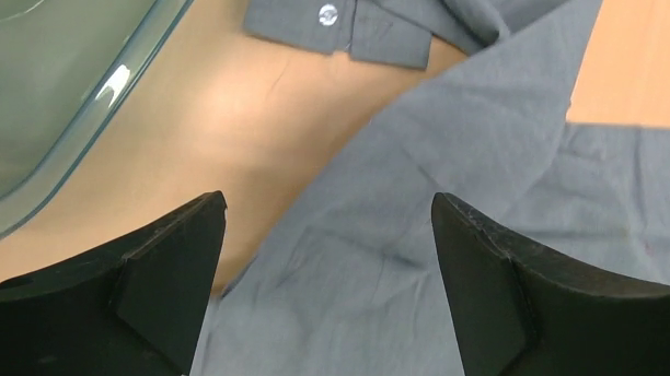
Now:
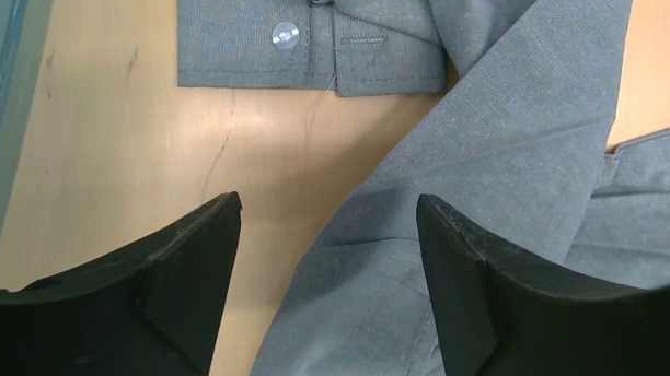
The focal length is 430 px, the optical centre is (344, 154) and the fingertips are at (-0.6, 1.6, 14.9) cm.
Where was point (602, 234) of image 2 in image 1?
[554, 176]
